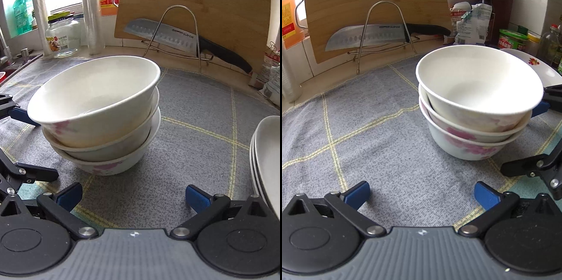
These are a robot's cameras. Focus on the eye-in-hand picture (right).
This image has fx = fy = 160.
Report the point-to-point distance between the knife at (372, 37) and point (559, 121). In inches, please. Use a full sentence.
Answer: Going straight from the knife at (372, 37) to point (559, 121) covers 15.7 inches.
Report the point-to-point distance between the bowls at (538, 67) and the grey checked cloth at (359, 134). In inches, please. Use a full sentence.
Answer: Going straight from the bowls at (538, 67) to the grey checked cloth at (359, 134) covers 16.8 inches.
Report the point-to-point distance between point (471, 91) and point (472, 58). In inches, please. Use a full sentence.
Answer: Going straight from point (471, 91) to point (472, 58) covers 1.5 inches.
